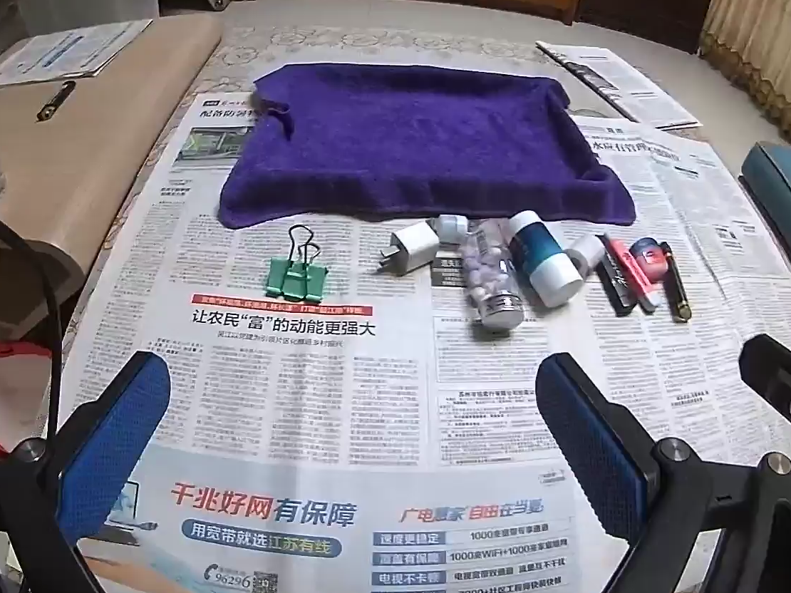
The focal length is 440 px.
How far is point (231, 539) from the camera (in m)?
0.199
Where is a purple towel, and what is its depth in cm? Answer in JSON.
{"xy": [343, 139], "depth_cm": 44.6}
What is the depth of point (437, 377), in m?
0.277
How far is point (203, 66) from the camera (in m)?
0.580
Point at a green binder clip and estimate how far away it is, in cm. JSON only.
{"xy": [299, 281], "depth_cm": 31.7}
